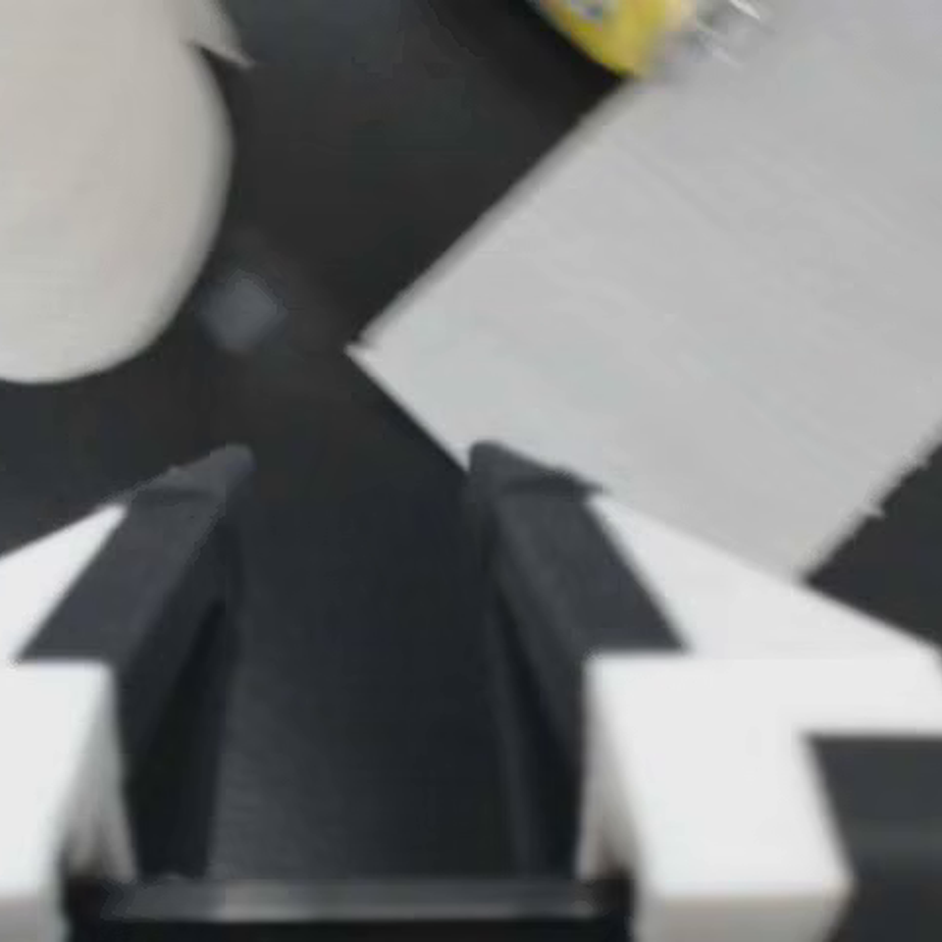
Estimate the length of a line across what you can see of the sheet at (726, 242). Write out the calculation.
Actual span ~ 13.9 cm
Edges: (602, 110), (925, 452)
Span in pixels = sqrt((925 - 602)**2 + (452 - 110)**2) = 470 px
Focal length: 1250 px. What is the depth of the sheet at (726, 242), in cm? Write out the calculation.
Distance from the camera = focal length * actual span / span in pixels = 1250 * 13.9 / 470 = 37.0 cm
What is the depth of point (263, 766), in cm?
34.4
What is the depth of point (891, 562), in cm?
33.8
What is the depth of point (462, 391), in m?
0.36
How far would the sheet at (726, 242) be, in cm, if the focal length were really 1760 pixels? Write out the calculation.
Distance from the camera = focal length * actual span / span in pixels = 1760 * 13.9 / 470 = 52.1 cm
